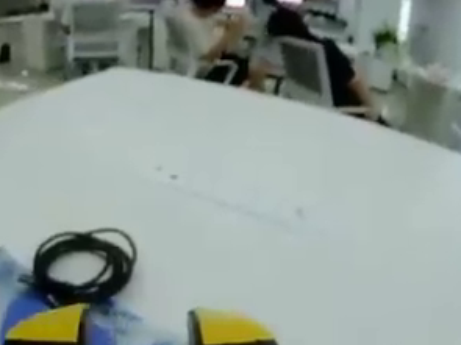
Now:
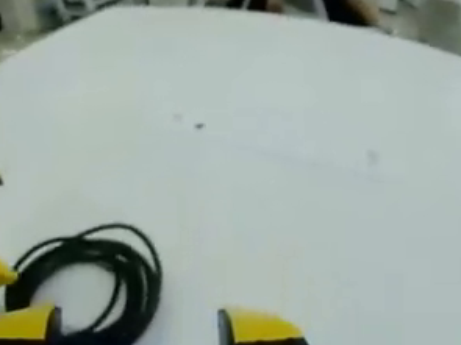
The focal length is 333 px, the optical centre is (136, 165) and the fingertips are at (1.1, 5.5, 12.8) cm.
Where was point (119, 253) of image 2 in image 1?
[111, 248]
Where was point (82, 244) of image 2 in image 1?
[87, 239]
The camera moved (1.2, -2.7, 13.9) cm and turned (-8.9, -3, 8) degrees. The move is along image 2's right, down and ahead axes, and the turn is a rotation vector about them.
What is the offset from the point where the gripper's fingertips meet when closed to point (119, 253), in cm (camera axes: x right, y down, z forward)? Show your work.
Same point in image 1: (111, 248)
Lens distortion: small
With the camera's turn undone = (111, 248) rotated by (8.9, 3, -8) degrees = (137, 196)
Disparity in y = 196 - 253 = -57 px
Pixels from centre = 196 - 165 = 31 px
Depth = (focal length * move down - pixels from centre * move ahead) / disparity = (333 * (-2.7) - 31 * 13.9) / (-57) = (-899.1 - 430.9) / (-57) = -1330 / (-57) = 23.3 cm
Right of the camera ≈ -1.2 cm
Down from the camera ≈ 6.4 cm
From the fingertips = (right, down, depth) - fingertips = (-1.2, 6.4, 23.3) - (1.1, 5.5, 12.8) = (-2.3, 0.9, 10.5) cm
Is that point where the fingertips would close? no
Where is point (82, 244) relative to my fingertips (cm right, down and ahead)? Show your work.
Same point in image 1: (87, 239)
Lens distortion: small
With the camera's turn undone = (87, 239) rotated by (8.9, 3, -8) degrees = (112, 191)
Disparity in y = 191 - 244 = -53 px
Pixels from centre = 191 - 165 = 26 px
Depth = (focal length * move down - pixels from centre * move ahead) / disparity = (333 * (-2.7) - 26 * 13.9) / (-53) = (-899.1 - 361.4) / (-53) = -1260.5 / (-53) = 23.8 cm
Right of the camera ≈ -4.0 cm
Down from the camera ≈ 5.8 cm
From the fingertips = (right, down, depth) - fingertips = (-4.0, 5.8, 23.8) - (1.1, 5.5, 12.8) = (-5.1, 0.3, 11.0) cm
Is that point where the fingertips would close? no
